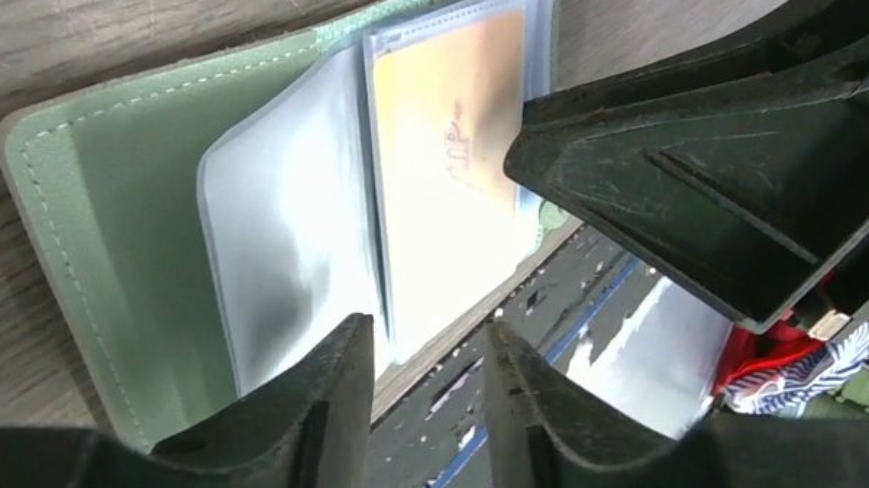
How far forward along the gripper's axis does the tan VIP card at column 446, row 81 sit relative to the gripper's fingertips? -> 53 mm
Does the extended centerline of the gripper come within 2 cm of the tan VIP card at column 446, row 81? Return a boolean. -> false
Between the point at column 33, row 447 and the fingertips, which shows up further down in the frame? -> the point at column 33, row 447
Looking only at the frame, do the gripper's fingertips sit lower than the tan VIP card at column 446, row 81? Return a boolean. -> true
